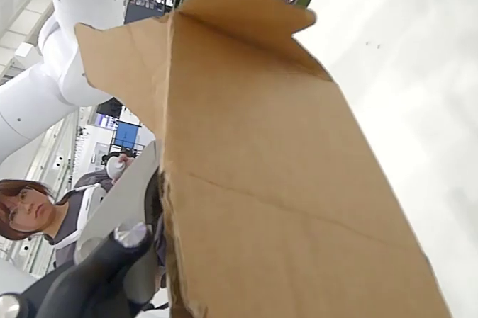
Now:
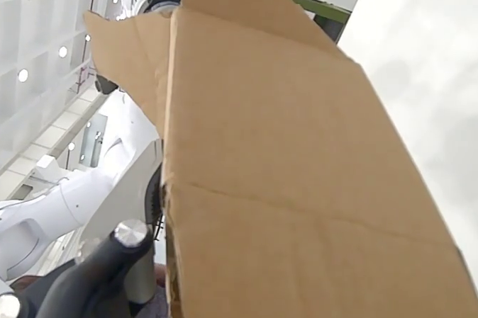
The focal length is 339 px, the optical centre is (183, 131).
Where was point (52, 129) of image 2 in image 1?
[26, 13]
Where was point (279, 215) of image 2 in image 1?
moved
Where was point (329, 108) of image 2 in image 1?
moved
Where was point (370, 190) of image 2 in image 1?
moved
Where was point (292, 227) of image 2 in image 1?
moved
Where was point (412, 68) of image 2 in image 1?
out of view
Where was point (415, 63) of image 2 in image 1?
out of view
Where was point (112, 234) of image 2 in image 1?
on the gripper
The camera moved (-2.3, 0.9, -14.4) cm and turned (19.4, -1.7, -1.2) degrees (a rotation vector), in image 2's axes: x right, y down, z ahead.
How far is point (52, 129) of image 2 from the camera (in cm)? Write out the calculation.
Match in image 1: (26, 13)
Lens distortion: small
With the camera's turn undone = (26, 13) rotated by (-19.4, 1.7, 1.2) degrees = (48, 130)
Disparity in x = 48 − 52 = -4 px, too small to triangulate
Depth ≈ 701.5 cm
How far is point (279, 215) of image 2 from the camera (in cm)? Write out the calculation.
Match in image 1: it moved, so can't triangulate
Depth ≈ 7.2 cm
